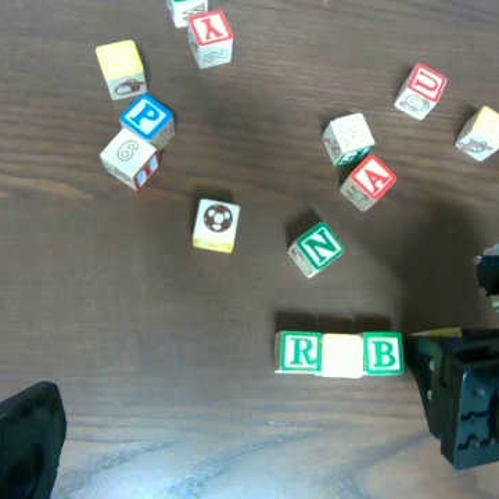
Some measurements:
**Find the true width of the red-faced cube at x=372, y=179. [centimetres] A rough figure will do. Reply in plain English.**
In reality, the red-faced cube at x=372, y=179 is 4 cm wide.

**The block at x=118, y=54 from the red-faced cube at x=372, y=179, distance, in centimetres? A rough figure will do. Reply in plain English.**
Going straight from the block at x=118, y=54 to the red-faced cube at x=372, y=179 covers 22 cm.

